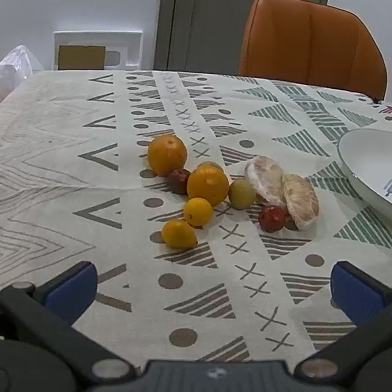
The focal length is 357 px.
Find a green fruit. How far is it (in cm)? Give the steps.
Pixel: (242, 193)
Edges: (237, 178), (245, 208)
Span in pixels = sqrt((245 - 237)**2 + (208 - 178)**2) = 31 px
Real span ~ 2.9 cm
Depth = focal length * real span / span in pixels = 357 * 2.9 / 31 = 33.4 cm
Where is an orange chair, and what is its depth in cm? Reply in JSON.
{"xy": [310, 47], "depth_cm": 91.5}
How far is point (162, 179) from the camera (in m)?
0.354
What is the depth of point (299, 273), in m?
0.274
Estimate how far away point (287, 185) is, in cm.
33.7
